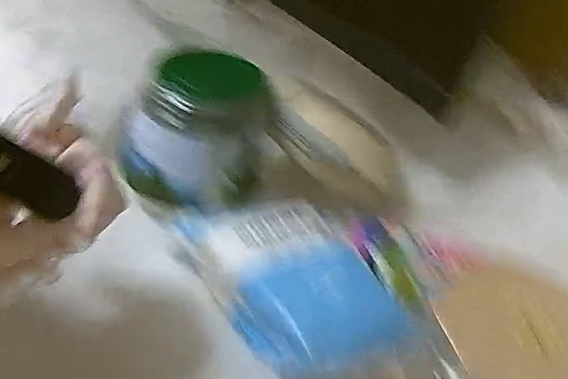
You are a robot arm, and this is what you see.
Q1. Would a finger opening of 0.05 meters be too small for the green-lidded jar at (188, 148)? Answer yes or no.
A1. yes

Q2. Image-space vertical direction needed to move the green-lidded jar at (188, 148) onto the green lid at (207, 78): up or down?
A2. up

